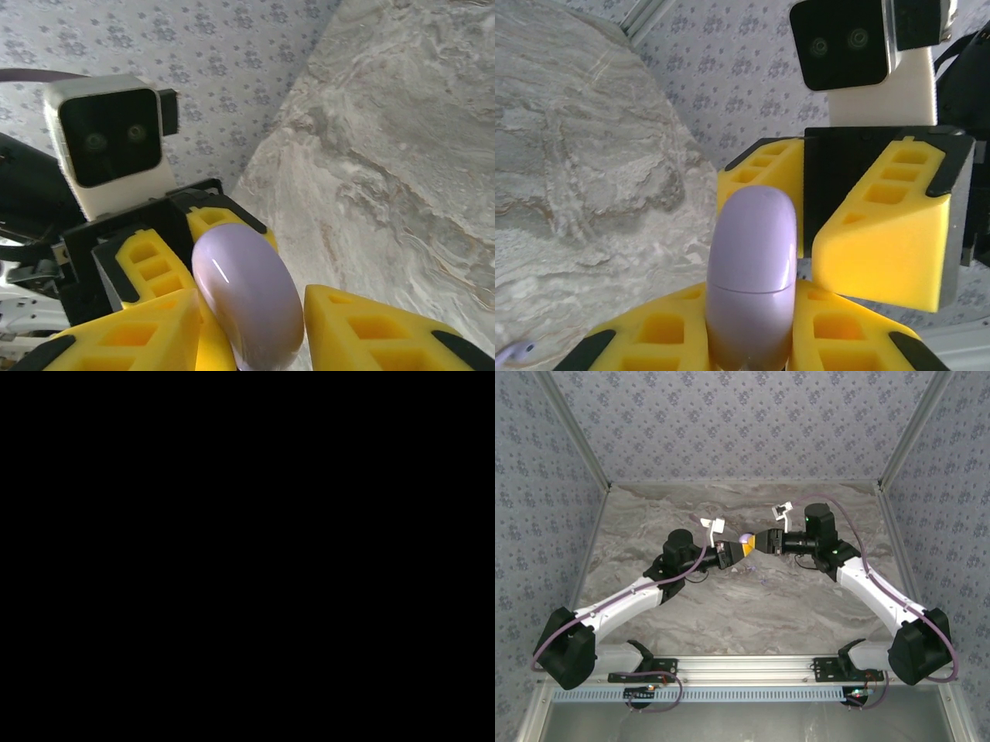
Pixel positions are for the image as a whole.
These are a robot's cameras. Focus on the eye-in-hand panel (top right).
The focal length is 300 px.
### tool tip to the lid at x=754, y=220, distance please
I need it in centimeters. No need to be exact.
4 cm.

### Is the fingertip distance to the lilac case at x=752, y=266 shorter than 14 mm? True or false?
False.

